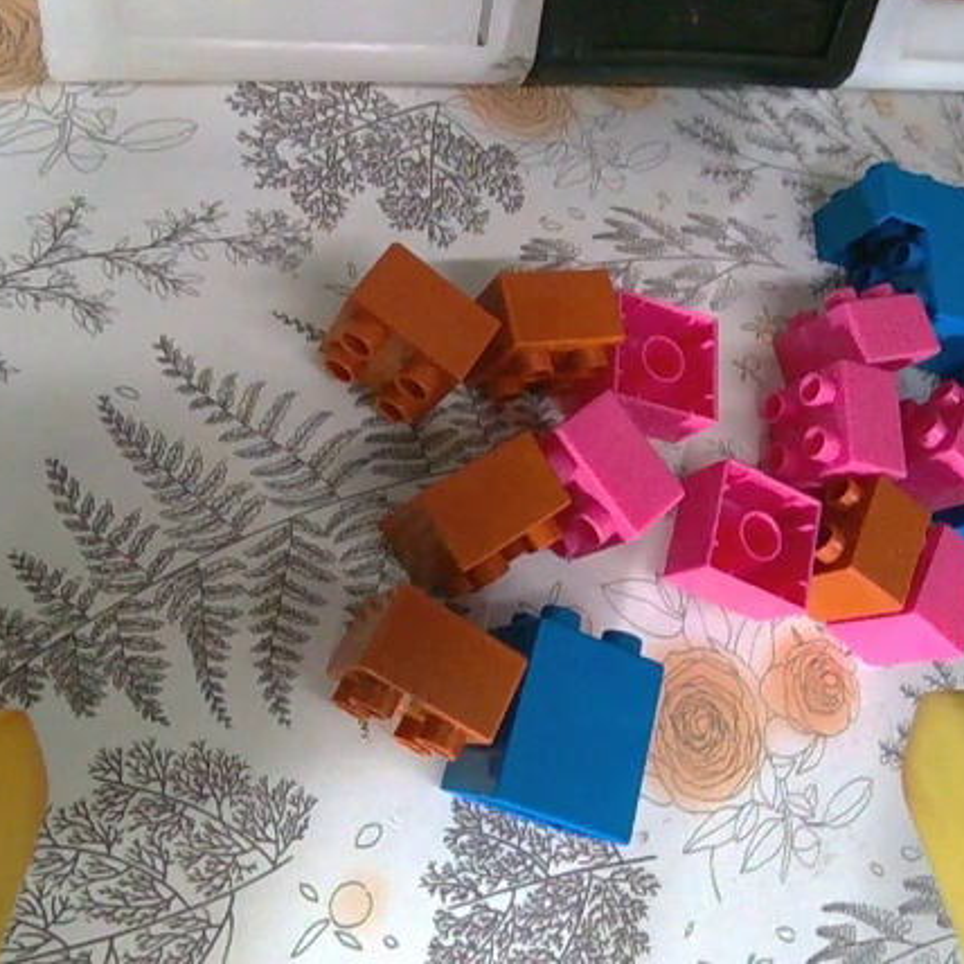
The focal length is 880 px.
Query: If this photo were printed on clear film and viewed from the front, would the orange-brown brick at [411, 334] be on the right or left of the blue brick at [566, 762]?
Result: Left
Query: Scanning the photo from right to left, which object comes up first: the blue brick at [566, 762] or the orange-brown brick at [411, 334]?
Result: The blue brick
Query: If the goal is to get the pink brick at [746, 530] farther from the photo's vertical midline, should I tap its right or left side?
Result: Left
